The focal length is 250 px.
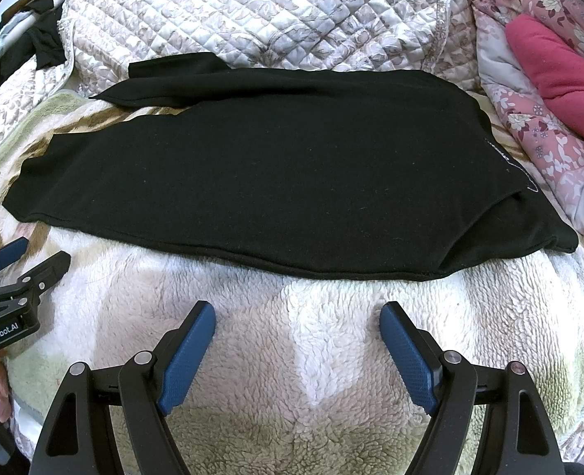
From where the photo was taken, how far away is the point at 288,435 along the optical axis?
0.261 ft

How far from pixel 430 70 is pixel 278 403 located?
51.9 centimetres

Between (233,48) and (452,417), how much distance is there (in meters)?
0.49

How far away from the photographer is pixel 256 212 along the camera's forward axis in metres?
0.14

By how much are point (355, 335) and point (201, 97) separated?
0.29 m

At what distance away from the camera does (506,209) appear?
121mm

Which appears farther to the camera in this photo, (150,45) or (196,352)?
(150,45)

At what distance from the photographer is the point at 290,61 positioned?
35.4 centimetres

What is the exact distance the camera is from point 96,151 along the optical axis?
21.3cm

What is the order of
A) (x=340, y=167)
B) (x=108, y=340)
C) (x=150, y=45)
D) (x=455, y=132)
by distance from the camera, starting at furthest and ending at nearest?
1. (x=150, y=45)
2. (x=455, y=132)
3. (x=340, y=167)
4. (x=108, y=340)

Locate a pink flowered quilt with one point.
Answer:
(545, 144)

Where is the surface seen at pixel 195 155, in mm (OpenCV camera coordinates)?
(-77, -65, 184)

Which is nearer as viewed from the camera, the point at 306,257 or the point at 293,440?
the point at 293,440

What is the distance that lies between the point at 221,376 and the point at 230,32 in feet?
1.54

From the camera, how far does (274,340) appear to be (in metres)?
0.10

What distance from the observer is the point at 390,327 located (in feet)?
0.31

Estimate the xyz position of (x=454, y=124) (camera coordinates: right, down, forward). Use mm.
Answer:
(158, -110, 191)

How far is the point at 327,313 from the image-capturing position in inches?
4.41
